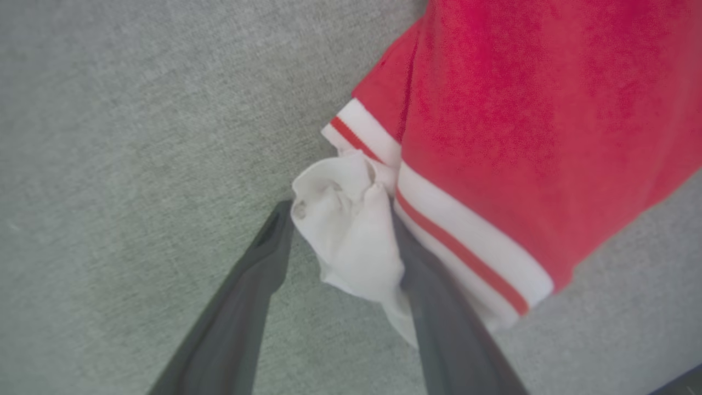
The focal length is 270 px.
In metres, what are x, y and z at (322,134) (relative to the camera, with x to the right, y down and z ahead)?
(-0.010, -0.020, 0.100)

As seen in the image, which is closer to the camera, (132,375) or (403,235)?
(403,235)

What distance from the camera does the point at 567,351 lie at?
118 mm

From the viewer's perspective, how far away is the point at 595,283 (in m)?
0.112

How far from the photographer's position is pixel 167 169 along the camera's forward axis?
0.338 ft

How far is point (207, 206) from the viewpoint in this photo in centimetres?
10.4

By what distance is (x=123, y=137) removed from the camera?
0.335ft

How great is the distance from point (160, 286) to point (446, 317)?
0.112 metres

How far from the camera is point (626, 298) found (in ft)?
0.375

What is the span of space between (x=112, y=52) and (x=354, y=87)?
3.69 inches

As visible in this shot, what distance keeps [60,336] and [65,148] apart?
8.7cm

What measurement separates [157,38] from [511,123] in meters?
0.129

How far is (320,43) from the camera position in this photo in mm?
96

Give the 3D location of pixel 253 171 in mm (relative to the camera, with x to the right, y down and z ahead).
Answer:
(-37, -6, 102)

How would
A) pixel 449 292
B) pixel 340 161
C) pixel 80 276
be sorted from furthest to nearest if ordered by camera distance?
pixel 80 276
pixel 340 161
pixel 449 292

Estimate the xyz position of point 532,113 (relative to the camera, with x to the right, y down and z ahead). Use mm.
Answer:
(58, -24, 85)

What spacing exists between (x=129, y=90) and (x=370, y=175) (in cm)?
9.8

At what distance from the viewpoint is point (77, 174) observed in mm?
104

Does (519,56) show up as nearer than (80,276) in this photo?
Yes

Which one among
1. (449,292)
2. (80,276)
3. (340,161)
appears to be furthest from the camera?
(80,276)

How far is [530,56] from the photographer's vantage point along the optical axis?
0.085m

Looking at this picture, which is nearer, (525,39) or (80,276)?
(525,39)

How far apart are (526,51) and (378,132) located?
54 mm
